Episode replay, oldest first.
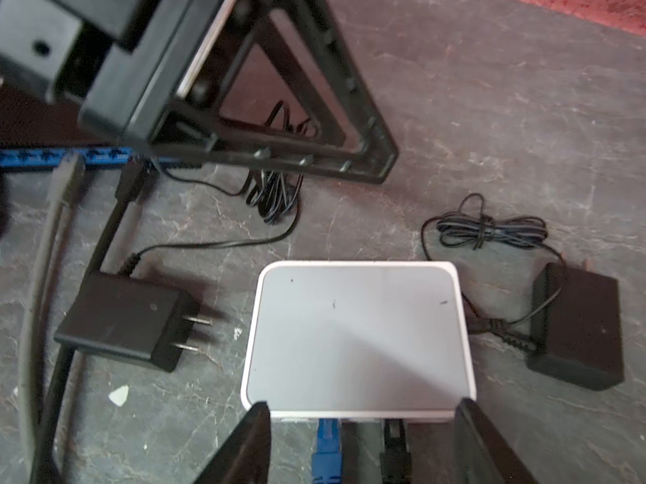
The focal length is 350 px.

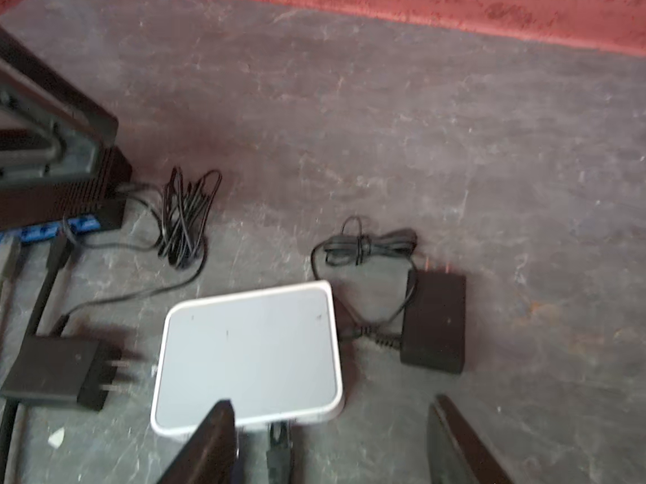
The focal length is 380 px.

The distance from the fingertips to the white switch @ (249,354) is thirteen centimetres.
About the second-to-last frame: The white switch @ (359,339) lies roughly seven centimetres from the fingertips.
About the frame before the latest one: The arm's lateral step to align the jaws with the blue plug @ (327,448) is one centimetre to the left.
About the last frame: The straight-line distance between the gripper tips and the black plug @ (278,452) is twelve centimetres.
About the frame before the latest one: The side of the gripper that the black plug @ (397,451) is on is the right.
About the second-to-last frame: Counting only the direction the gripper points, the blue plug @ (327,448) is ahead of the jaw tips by three centimetres.
